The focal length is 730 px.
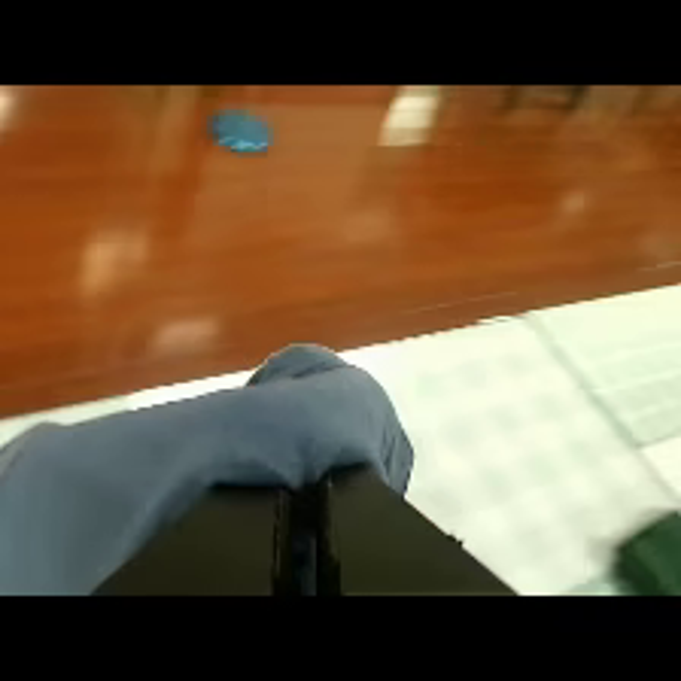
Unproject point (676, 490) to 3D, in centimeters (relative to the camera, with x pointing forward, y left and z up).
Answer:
(90.3, -44.4, -17.2)

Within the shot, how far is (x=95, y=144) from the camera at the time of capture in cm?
104.9

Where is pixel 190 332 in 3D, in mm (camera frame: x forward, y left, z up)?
(853, 149, 23)

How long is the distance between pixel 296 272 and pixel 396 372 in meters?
0.200

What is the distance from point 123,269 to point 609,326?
0.715 m

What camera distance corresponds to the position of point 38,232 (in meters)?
0.891

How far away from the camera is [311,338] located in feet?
2.974

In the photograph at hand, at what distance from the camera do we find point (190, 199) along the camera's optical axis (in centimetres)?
102.6

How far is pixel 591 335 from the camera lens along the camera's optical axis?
3.530ft

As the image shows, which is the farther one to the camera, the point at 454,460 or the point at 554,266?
the point at 554,266

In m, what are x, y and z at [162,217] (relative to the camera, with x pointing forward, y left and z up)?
(0.982, 0.208, 0.182)

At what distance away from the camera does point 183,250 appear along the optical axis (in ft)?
3.106

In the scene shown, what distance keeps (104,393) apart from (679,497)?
69.1 centimetres

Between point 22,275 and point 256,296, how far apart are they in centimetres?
27.7

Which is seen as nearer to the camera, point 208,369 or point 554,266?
point 208,369

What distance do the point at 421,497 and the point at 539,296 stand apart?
46.8cm

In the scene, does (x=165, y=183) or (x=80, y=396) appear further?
(x=165, y=183)

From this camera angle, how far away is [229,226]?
100.9 centimetres

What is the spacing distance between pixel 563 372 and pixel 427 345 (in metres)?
0.203

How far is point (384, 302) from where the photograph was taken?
0.996 metres

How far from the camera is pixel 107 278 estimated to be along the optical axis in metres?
0.875
